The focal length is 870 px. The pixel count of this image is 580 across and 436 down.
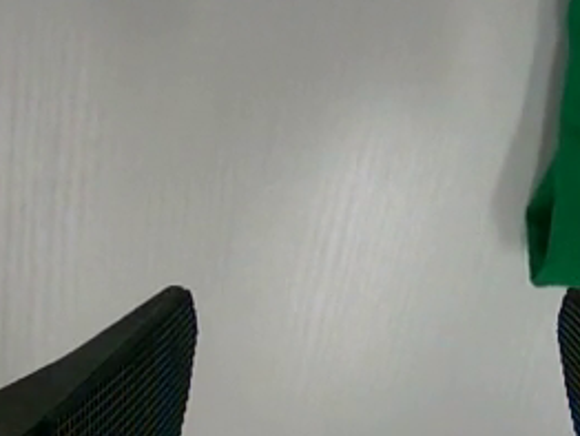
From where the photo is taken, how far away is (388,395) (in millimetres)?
382

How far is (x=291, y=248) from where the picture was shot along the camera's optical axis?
0.365 metres

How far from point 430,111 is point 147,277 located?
136mm

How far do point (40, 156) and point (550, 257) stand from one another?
205 millimetres

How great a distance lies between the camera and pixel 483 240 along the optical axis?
35.9cm

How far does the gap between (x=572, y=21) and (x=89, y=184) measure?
0.658ft

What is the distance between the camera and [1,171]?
363 millimetres

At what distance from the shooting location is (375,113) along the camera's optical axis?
34.7 cm

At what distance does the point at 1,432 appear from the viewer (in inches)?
3.58

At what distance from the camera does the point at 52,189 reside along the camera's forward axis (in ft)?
1.192

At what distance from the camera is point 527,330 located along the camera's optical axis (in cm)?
37.0

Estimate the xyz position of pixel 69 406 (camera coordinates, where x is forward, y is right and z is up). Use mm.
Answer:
(98, -24, -21)

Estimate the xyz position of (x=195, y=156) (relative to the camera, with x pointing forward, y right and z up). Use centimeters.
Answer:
(35.6, -3.7, 2.5)

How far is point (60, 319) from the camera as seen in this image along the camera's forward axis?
380mm

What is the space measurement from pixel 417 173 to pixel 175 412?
0.229m

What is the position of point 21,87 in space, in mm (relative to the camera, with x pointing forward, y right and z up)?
(352, -104, 51)
